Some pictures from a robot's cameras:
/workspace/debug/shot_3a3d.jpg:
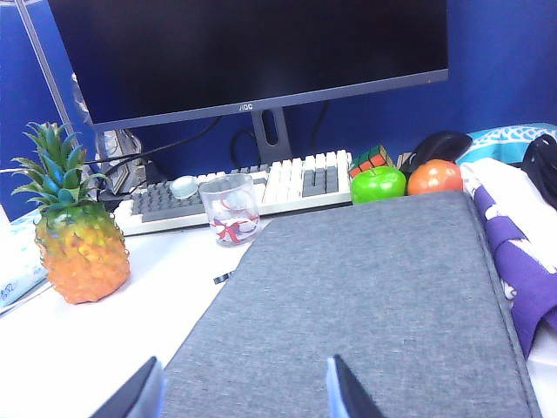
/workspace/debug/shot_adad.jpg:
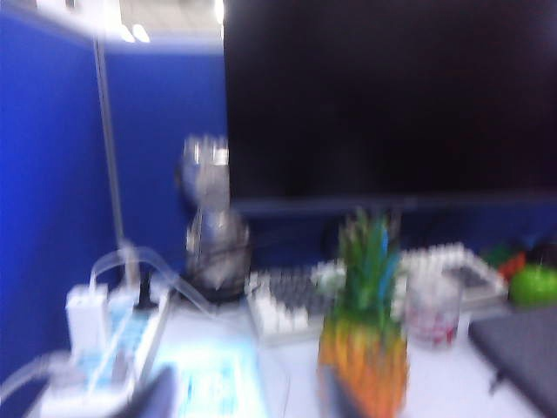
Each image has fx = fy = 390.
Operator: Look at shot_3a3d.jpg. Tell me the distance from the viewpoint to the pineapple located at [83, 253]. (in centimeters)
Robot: 48.9 cm
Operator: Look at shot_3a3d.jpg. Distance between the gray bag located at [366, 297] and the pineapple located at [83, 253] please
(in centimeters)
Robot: 34.5 cm
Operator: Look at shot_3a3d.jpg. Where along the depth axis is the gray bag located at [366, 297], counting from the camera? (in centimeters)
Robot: 37.2 cm
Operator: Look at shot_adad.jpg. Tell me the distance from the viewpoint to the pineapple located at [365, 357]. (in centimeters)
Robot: 40.2 cm
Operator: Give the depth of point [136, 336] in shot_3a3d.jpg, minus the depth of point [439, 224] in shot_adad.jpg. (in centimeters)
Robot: -40.5 cm
